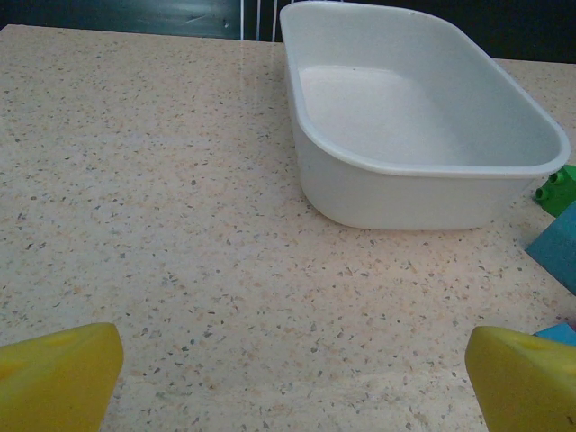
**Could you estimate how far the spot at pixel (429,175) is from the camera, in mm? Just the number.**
176

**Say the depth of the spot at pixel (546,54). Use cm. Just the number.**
45.5

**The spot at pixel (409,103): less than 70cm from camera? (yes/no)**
Yes.

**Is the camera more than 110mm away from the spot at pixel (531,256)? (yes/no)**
Yes.

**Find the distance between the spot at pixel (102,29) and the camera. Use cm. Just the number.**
40.0

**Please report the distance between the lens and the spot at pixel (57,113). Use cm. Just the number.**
27.9

